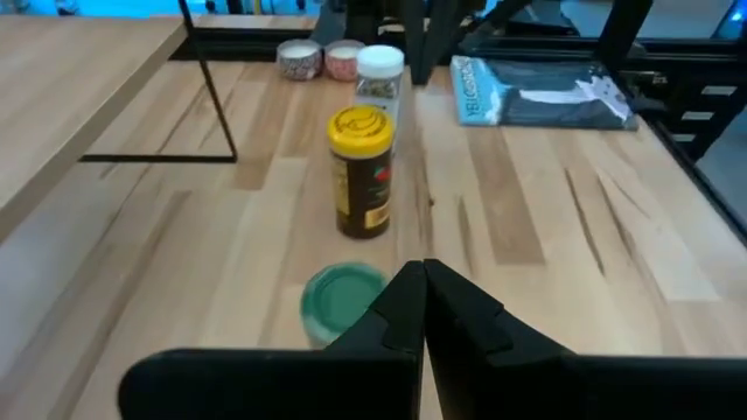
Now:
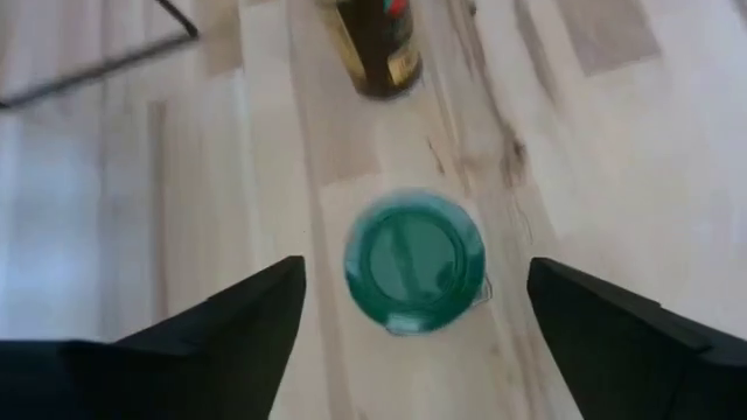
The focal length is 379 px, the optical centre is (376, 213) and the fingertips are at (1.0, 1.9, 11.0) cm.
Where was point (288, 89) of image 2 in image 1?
[288, 214]
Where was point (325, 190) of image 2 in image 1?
[288, 288]
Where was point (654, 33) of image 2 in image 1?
[543, 252]
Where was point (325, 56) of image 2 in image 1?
[323, 202]
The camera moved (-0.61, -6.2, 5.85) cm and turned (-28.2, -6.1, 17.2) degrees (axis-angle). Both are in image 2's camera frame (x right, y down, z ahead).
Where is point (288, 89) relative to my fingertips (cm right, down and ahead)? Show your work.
Match in image 1: (288, 214)
Lens distortion: small
With the camera's turn undone = (288, 214) rotated by (28.2, 6.1, -17.2) degrees = (297, 40)
Disparity in y = 40 - 89 = -49 px
Pixels from centre = 40 - 213 = -173 px
Depth = (focal length * move down - pixels from centre * move ahead) / disparity = (379 * (-6.2) - (-173) * 5.85) / (-49) = (-2349.8 - (-1012.05)) / (-49) = -1337.75 / (-49) = 27.3 cm
Right of the camera = (x - centre x) * depth / focal length = (288 - 376) * 27.3 / 379 = -6.3 cm
Down from the camera = (y - centre y) * depth / focal length = (89 - 213) * 27.3 / 379 = -8.9 cm
From the fingertips = (right, down, depth) - fingertips = (-6.3, -8.9, 27.3) - (1.0, 1.9, 11.0) = (-7.3, -10.8, 16.3) cm
Between the fingers? no
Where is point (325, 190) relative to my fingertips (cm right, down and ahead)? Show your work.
Match in image 1: (288, 288)
Lens distortion: small
With the camera's turn undone = (288, 288) rotated by (28.2, 6.1, -17.2) degrees = (327, 117)
Disparity in y = 117 - 190 = -73 px
Pixels from centre = 117 - 213 = -96 px
Depth = (focal length * move down - pixels from centre * move ahead) / disparity = (379 * (-6.2) - (-96) * 5.85) / (-73) = (-2349.8 - (-561.6)) / (-73) = -1788.2 / (-73) = 24.5 cm
Right of the camera = (x - centre x) * depth / focal length = (325 - 376) * 24.5 / 379 = -3.3 cm
Down from the camera = (y - centre y) * depth / focal length = (190 - 213) * 24.5 / 379 = -1.5 cm
From the fingertips = (right, down, depth) - fingertips = (-3.3, -1.5, 24.5) - (1.0, 1.9, 11.0) = (-4.3, -3.4, 13.5) cm
Between the fingers? no
